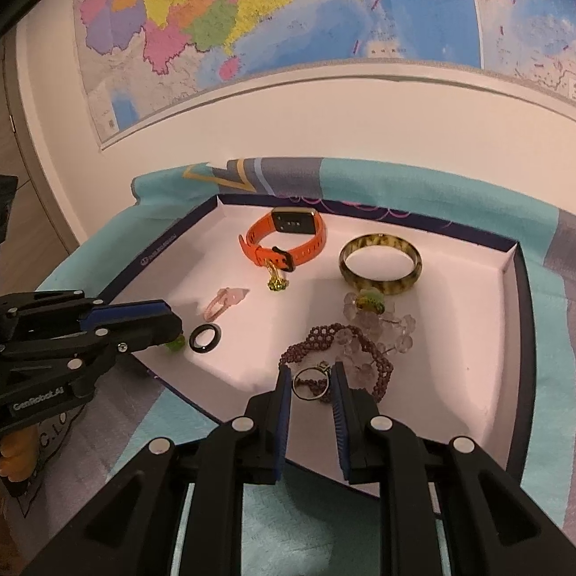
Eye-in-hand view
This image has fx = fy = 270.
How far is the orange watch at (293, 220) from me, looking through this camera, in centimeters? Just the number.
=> 23.0
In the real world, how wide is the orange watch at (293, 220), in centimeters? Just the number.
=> 6.8
